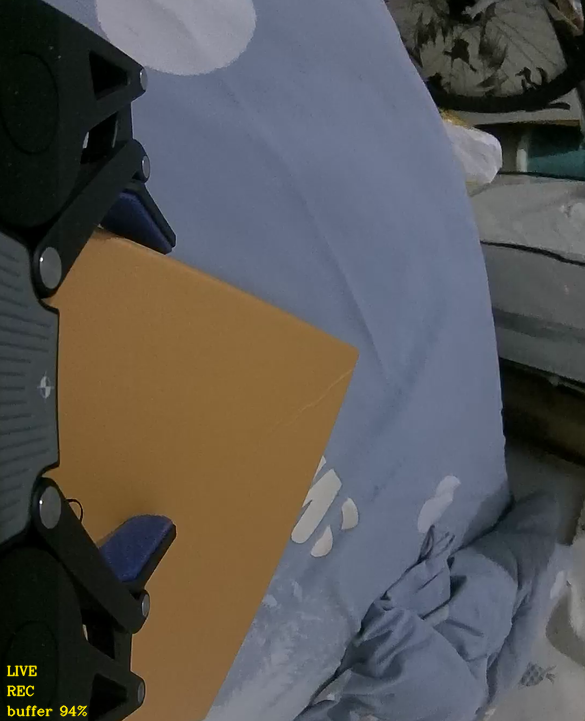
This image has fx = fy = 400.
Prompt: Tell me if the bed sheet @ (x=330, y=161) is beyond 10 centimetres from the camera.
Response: yes

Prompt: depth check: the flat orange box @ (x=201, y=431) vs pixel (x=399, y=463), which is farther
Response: pixel (x=399, y=463)

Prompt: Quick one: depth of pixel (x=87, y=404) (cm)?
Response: roughly 10.7 centimetres

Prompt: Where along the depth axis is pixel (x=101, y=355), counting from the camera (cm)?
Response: roughly 10.8 centimetres

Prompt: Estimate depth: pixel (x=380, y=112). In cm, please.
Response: roughly 24.7 centimetres

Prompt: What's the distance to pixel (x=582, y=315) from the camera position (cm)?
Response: roughly 61.9 centimetres

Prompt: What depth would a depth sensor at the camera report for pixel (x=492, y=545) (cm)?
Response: roughly 65.9 centimetres

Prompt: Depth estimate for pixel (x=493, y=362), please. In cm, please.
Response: roughly 49.3 centimetres

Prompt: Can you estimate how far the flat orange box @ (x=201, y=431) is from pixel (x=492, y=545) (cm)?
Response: roughly 75.1 centimetres

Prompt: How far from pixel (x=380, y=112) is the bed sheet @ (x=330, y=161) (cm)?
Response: roughly 7.2 centimetres

